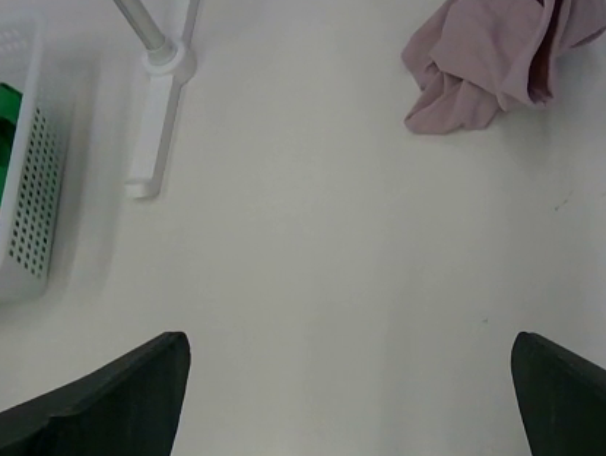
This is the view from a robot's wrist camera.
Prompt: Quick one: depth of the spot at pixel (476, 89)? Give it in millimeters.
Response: 527 millimeters

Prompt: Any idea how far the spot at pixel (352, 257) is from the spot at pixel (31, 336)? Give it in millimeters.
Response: 341 millimeters

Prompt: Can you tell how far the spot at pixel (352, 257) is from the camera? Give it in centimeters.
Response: 53.3 centimeters

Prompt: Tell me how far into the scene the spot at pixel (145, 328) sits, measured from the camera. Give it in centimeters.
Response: 56.6 centimeters

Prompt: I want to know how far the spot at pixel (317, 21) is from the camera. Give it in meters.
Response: 0.685 meters

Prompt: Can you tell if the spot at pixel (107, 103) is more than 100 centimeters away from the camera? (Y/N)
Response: N

